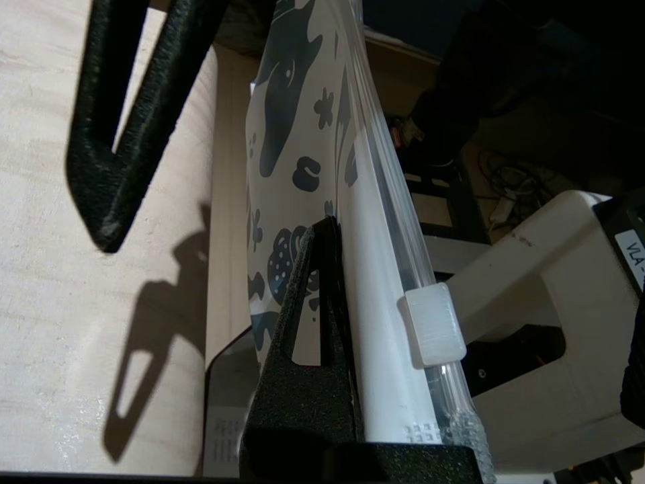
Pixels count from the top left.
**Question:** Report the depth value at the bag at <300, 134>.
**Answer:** about 150 mm

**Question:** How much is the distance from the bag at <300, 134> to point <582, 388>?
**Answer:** about 236 mm

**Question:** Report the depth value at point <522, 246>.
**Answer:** about 329 mm

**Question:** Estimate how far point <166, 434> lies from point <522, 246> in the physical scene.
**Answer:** about 275 mm

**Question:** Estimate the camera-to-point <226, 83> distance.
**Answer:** about 1395 mm

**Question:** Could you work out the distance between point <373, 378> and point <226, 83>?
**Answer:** about 1466 mm

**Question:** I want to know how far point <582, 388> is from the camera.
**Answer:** about 266 mm

